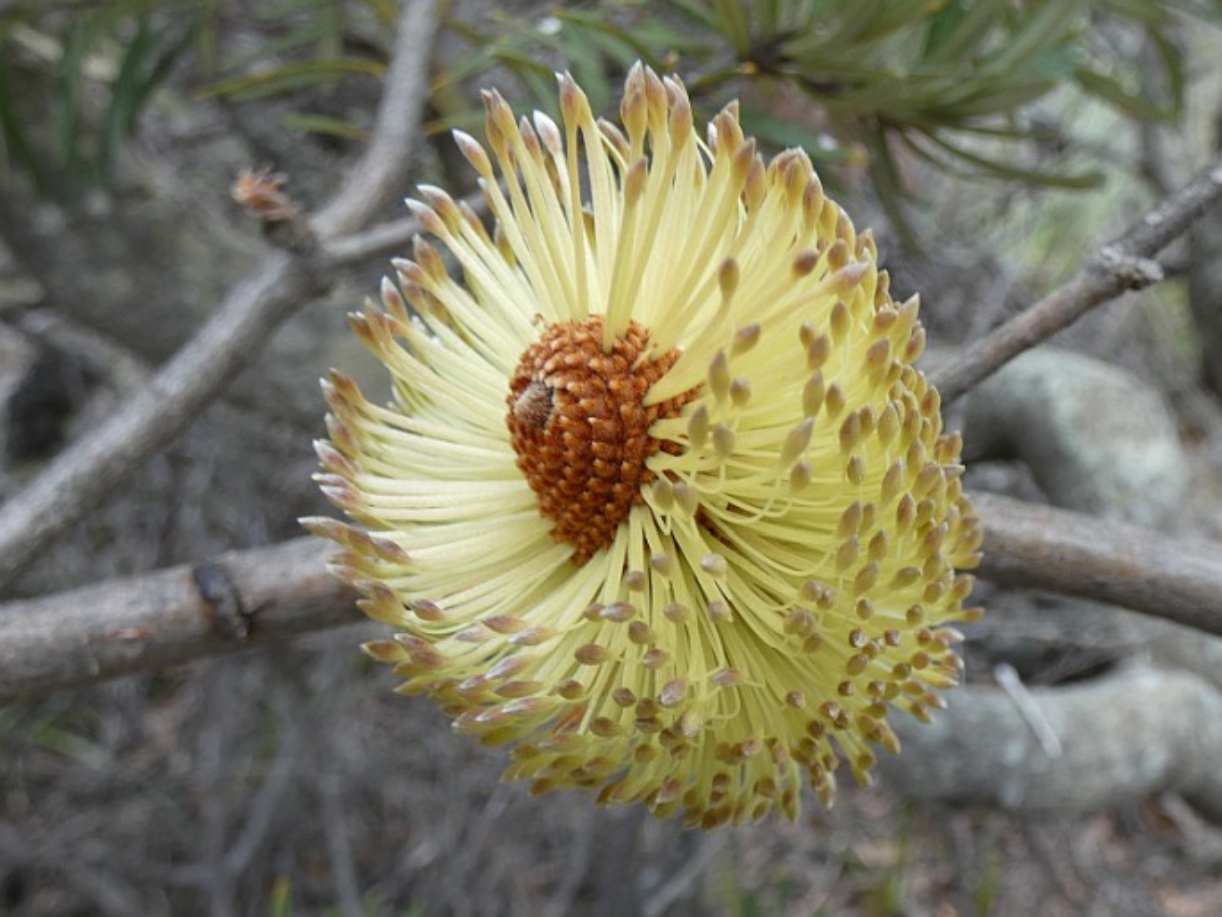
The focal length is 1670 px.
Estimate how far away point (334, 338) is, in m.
0.826
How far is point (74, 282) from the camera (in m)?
0.814
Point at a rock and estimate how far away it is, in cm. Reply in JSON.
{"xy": [1083, 436], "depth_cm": 82.9}
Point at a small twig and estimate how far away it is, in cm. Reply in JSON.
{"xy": [1028, 709], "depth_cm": 65.3}
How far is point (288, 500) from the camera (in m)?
1.035
